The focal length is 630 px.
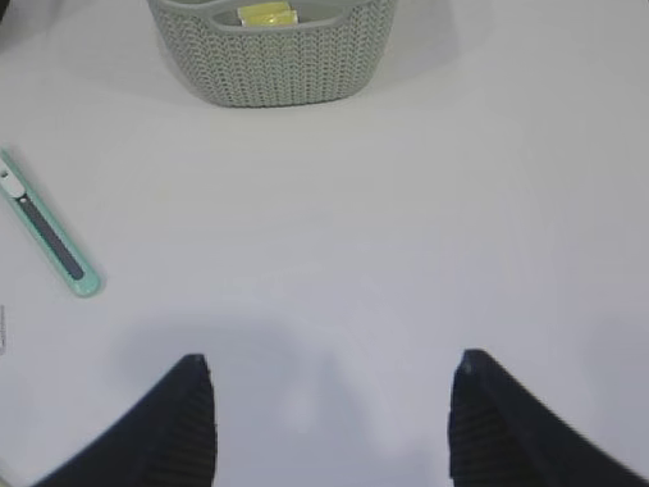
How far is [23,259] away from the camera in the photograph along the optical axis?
0.361 m

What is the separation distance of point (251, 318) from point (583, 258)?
0.190m

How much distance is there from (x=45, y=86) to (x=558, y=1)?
372mm

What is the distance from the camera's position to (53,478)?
0.260 ft

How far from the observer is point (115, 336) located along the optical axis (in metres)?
0.336

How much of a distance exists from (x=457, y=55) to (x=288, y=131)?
0.444 ft

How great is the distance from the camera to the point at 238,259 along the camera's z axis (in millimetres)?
359

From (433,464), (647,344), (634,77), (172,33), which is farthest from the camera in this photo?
(634,77)

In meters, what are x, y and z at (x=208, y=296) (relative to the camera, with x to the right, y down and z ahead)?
(-0.064, 0.029, 0.347)

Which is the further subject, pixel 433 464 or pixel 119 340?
pixel 119 340

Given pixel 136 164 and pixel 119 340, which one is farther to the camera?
pixel 136 164

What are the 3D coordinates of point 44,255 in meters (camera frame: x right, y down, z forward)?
(-0.159, 0.007, 0.362)

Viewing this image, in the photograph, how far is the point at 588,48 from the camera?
1.449 feet

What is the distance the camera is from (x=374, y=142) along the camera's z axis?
0.401 meters

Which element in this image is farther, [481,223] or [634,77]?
[634,77]

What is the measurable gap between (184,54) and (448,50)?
7.32 inches

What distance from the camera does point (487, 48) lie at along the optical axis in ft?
1.456

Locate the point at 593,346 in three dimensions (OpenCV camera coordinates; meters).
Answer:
(0.141, 0.054, 0.329)

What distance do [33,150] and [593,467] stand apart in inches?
15.68

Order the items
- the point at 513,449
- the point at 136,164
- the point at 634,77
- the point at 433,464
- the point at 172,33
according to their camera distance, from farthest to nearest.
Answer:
the point at 634,77 → the point at 136,164 → the point at 172,33 → the point at 433,464 → the point at 513,449

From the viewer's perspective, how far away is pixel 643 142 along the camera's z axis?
39.8 centimetres

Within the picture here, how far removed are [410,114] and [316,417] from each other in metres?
0.208

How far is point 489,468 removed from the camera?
9.6cm
